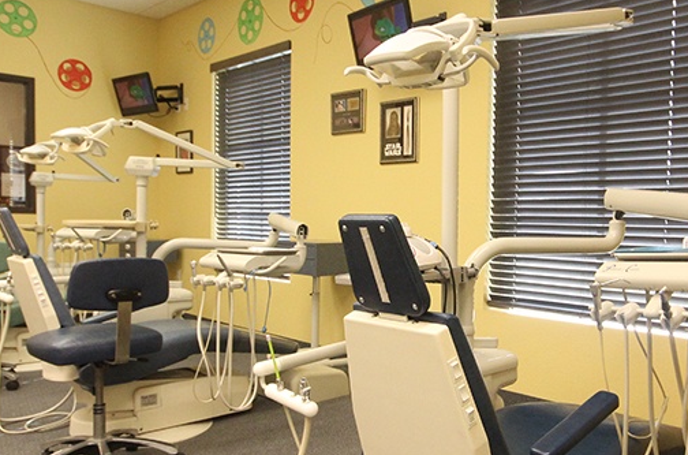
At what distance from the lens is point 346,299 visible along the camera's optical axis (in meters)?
4.29

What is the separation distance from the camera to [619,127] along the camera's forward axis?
2.83m

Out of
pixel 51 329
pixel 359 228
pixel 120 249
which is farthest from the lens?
pixel 120 249

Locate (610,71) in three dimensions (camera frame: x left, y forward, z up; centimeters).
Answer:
(-127, 286, 74)

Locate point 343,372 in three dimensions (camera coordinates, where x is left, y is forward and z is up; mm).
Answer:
(-15, 3490, -809)

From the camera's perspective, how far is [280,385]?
5.01ft

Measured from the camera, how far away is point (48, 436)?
3118mm

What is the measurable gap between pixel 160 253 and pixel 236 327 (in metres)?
1.02

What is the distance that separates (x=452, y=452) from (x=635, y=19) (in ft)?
7.76

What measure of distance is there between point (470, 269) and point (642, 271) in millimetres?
403

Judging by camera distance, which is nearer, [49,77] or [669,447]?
[669,447]

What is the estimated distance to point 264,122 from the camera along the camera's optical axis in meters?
5.17

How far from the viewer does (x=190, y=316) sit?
18.6 ft

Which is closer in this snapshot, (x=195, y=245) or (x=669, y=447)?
(x=669, y=447)

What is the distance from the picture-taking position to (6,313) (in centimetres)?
359

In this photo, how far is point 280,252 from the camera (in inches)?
101

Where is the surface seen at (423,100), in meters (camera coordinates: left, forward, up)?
(-0.49, 3.67, 0.74)

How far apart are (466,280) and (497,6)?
2.25 m

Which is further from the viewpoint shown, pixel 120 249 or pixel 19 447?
pixel 120 249

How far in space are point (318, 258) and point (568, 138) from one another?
140cm

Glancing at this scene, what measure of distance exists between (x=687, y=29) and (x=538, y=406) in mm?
1855

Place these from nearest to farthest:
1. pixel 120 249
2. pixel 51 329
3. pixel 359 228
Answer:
1. pixel 359 228
2. pixel 51 329
3. pixel 120 249

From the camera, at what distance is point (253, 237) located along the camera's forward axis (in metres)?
5.33
